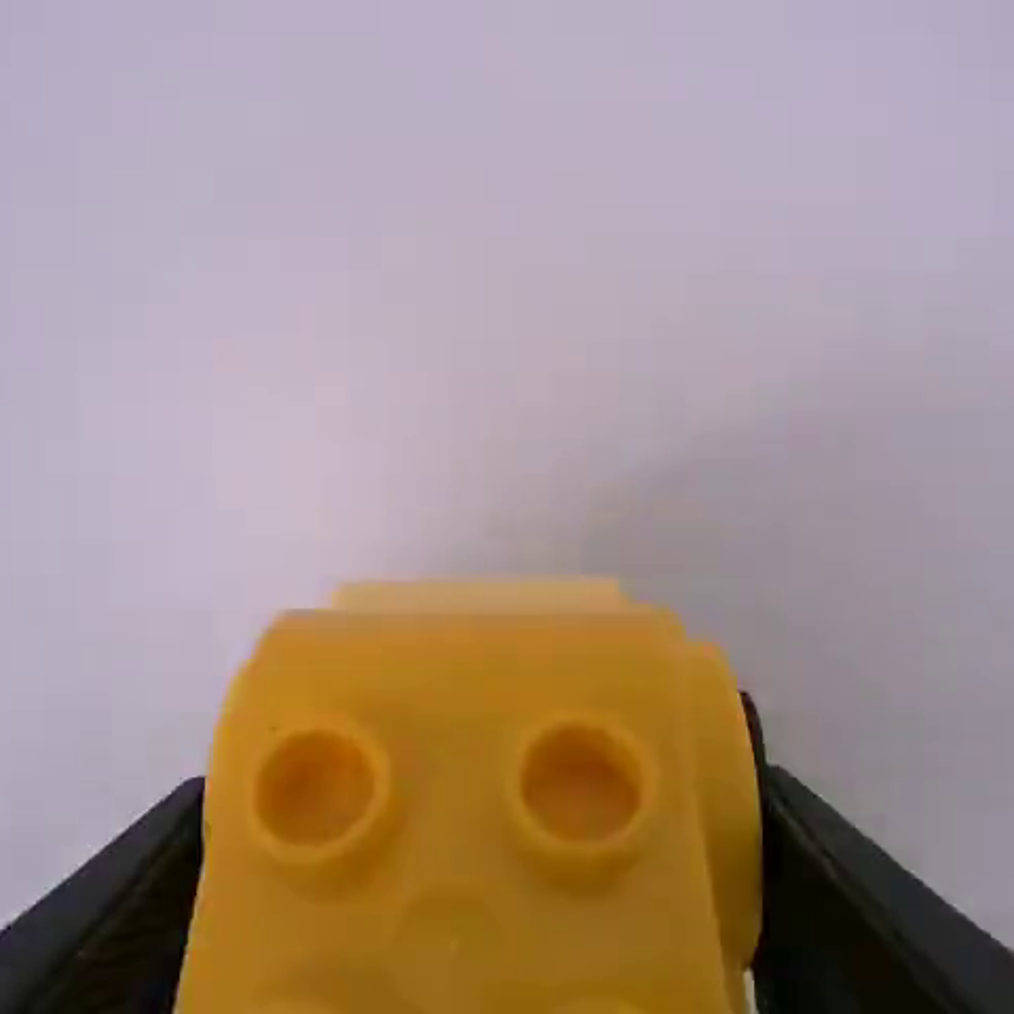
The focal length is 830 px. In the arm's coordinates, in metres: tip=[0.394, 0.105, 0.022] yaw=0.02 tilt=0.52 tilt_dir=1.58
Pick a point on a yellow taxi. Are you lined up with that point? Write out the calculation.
Yellow taxi: pixel (442, 941)
Going straight down, the gripper lands at: (492, 820)
Offset right in the picture ≈ -0.003 m
Offset up in the picture ≈ 0.001 m
Picture right, in the arm's axes = (cos(yaw), sin(yaw)) = (cos(0.02), sin(0.02)) = (1.000, 0.020)
Picture up, in the arm's axes = (-sin(yaw), cos(yaw)) = (-0.020, 1.000)
Move = offset right × picture right + offset up × picture up = -0.003 × (1.000, 0.020) + 0.001 × (-0.020, 1.000) = (-0.003, 0.001) m
Target = tip + move = (0.394, 0.105) + (-0.003, 0.001) = (0.391, 0.106) m
Distance to move = √((-0.003)² + 0.001²) = 0.003 m
Lined up (within 0.02 m)? 0.003 < 0.02, so yes
